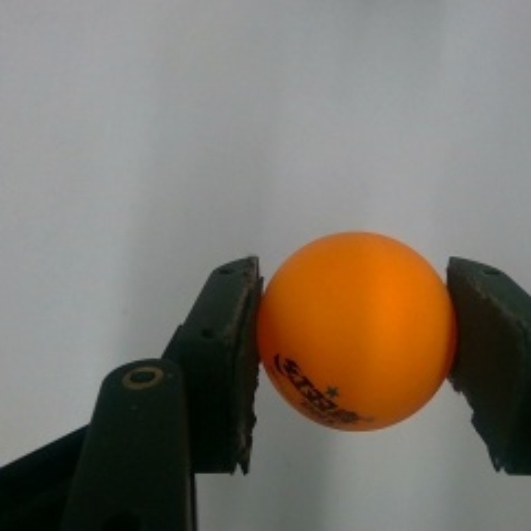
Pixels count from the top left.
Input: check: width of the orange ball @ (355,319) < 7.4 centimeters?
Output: yes
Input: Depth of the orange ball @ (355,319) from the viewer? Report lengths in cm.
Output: 7.5 centimeters
